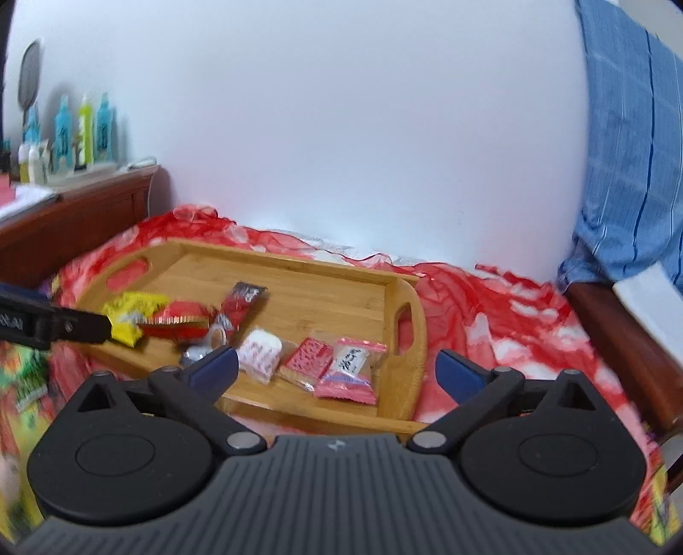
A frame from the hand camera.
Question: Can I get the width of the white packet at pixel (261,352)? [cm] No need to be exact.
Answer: 4 centimetres

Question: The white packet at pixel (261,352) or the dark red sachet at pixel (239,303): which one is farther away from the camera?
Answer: the dark red sachet

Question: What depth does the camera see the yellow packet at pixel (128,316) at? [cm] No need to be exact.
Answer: 27 centimetres

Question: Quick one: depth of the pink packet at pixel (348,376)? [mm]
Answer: 238 millimetres

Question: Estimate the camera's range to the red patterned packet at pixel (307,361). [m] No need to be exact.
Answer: 0.27 metres

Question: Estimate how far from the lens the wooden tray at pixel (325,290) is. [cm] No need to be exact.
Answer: 40 centimetres

